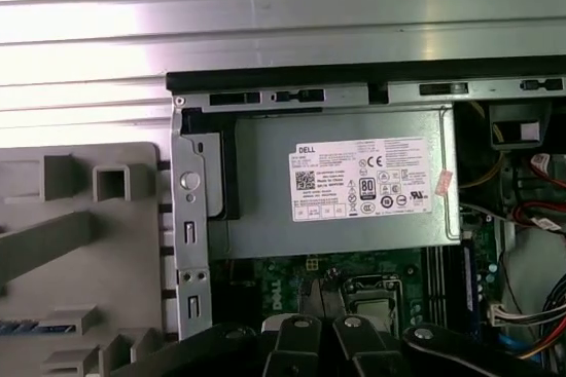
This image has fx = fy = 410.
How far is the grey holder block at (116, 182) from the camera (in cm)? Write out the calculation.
Real size ~ 5.3 cm
Endpoints: (92, 184), (153, 181)
Size in the image = sqrt((153 - 92)**2 + (184 - 181)**2) = 61 px
Distance = focal length * real size / size in the image = 410 * 5.3 / 61 = 35.6 cm
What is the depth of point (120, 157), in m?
0.37
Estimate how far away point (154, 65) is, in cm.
38.0
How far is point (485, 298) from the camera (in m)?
0.35
